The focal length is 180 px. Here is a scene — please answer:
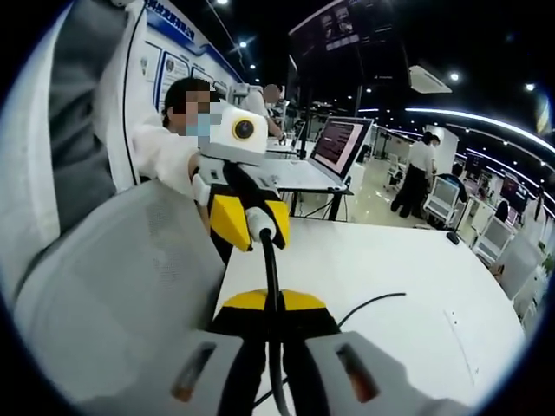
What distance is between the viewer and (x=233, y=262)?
418mm

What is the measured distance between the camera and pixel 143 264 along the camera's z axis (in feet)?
0.675

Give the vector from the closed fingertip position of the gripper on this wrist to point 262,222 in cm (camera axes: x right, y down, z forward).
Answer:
(-1.5, -5.3, 0.5)

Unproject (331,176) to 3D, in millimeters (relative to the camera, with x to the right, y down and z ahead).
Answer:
(193, -117, 620)

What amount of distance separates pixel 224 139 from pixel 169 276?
22.9 cm

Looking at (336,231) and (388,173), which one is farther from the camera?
(388,173)

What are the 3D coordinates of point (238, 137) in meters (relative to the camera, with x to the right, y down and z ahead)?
(-0.045, -0.084, 0.199)

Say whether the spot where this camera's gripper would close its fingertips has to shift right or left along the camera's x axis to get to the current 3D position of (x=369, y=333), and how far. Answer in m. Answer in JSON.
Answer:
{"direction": "right", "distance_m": 0.175}

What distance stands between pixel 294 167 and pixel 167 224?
545 mm

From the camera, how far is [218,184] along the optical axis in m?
0.159

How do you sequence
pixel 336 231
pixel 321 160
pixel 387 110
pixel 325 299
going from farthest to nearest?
pixel 387 110, pixel 321 160, pixel 336 231, pixel 325 299

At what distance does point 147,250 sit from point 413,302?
0.572 m

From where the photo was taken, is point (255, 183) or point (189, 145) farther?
point (189, 145)

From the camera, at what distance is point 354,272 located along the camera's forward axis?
423 mm

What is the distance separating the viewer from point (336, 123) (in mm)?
681

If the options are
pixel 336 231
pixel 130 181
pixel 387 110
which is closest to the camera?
pixel 130 181

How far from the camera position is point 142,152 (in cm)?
24.3

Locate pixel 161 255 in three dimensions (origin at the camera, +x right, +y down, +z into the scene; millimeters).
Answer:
(-184, 73, 244)

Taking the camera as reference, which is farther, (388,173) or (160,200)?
(388,173)

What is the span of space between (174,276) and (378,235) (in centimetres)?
65.1

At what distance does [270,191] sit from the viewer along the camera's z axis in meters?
0.186

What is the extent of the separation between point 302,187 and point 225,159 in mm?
356

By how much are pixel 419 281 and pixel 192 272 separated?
58.9 centimetres

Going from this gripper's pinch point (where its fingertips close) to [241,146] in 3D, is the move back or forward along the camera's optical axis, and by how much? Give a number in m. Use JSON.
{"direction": "forward", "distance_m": 0.080}

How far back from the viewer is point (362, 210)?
2.844 m

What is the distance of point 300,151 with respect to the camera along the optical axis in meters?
1.505

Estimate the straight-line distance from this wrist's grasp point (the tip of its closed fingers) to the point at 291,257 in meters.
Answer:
0.340
